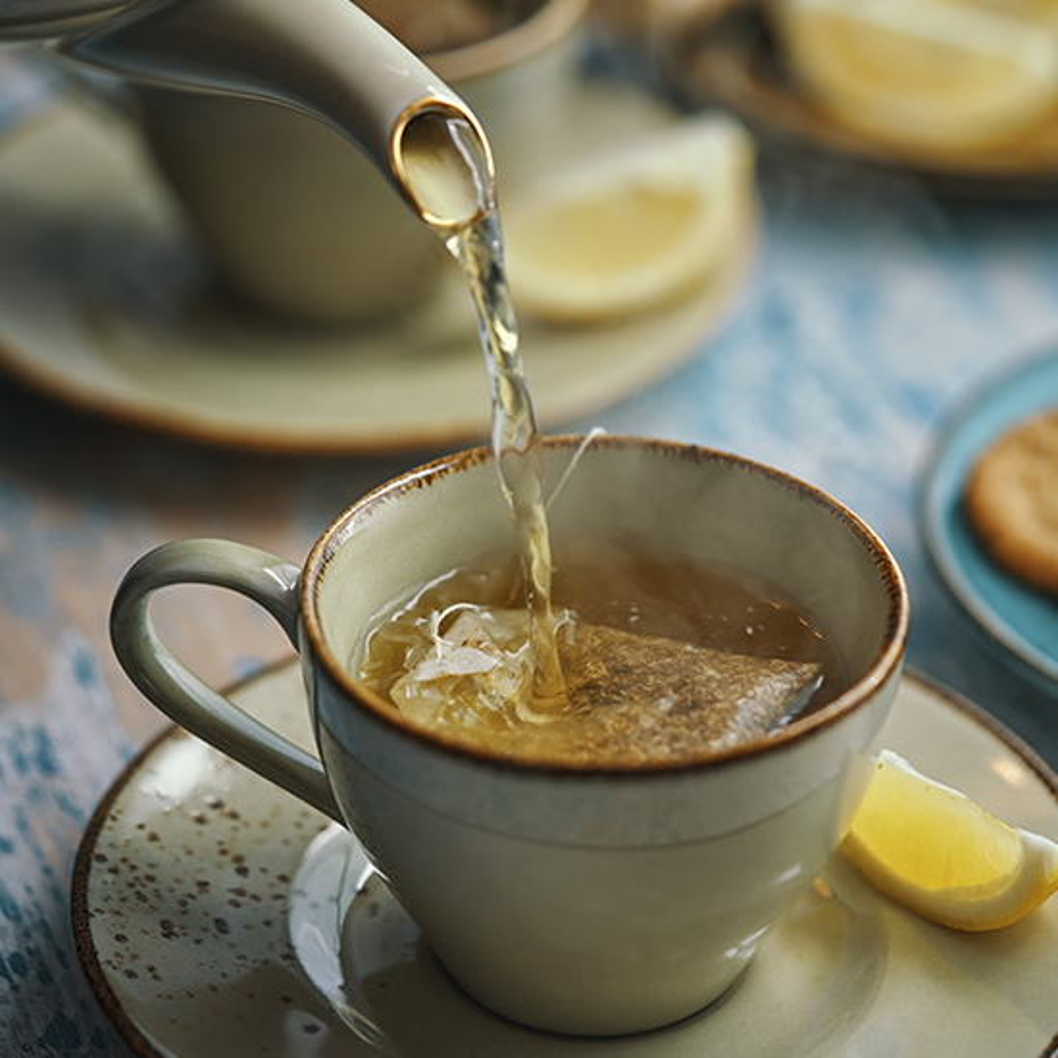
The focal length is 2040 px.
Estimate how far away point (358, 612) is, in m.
0.304
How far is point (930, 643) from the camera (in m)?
0.395
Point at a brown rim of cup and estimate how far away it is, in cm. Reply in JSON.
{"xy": [545, 764], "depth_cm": 25.2}
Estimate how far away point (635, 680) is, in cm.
29.1
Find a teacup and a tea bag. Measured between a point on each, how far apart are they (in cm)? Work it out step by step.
Teacup: pixel (539, 830), depth ≈ 25.7 cm
Tea bag: pixel (603, 687), depth ≈ 29.2 cm
Difference in the image plane ≈ 1.8 cm
Depth difference = 29.2 - 25.7 = 3.5 cm
Straight-line distance = √(difference in the image plane² + depth difference²) = √(1.8² + 3.5²) = 3.9 cm
